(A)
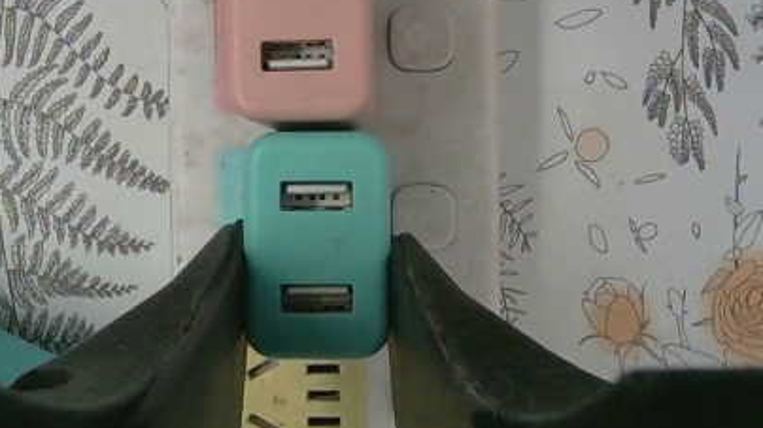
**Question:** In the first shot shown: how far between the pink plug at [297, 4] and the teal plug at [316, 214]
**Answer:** 3.6cm.

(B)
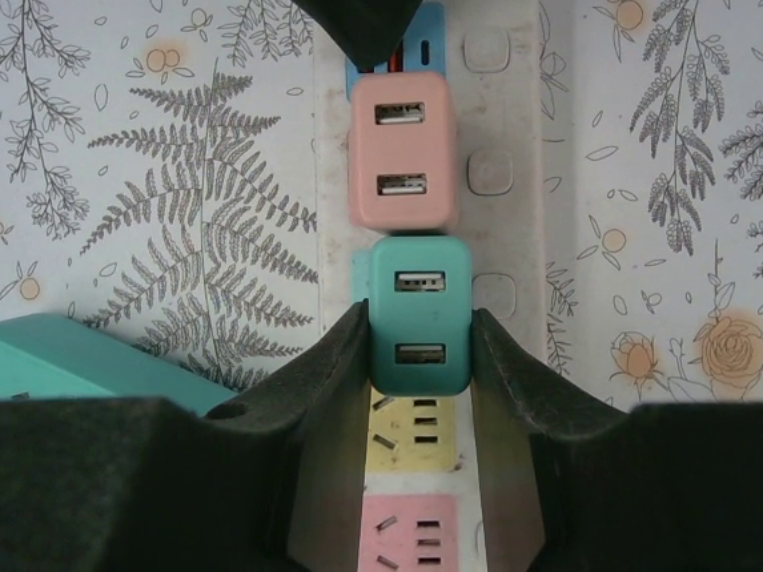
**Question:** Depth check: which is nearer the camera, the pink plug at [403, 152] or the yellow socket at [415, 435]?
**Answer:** The pink plug.

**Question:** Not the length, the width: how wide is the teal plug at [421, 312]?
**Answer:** 2.6cm.

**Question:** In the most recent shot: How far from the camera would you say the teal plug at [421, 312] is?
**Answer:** 13.0cm.

